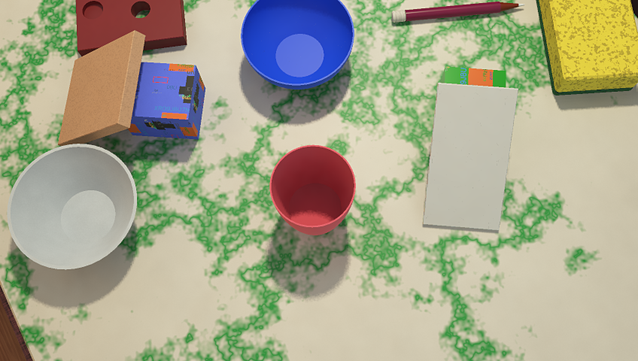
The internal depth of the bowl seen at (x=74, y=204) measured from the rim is 3.6 centimetres.
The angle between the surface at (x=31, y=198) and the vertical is 35°.
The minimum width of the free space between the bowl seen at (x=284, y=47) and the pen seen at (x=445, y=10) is 4.9 centimetres.
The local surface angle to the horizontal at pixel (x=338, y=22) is 58°.
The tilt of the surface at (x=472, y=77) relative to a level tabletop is 0°.
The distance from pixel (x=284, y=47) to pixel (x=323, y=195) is 14.4 centimetres.
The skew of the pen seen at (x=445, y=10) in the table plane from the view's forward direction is 89°.
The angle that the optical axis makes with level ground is 72°.
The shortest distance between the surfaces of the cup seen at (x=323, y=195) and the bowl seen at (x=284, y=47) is 6.5 centimetres.
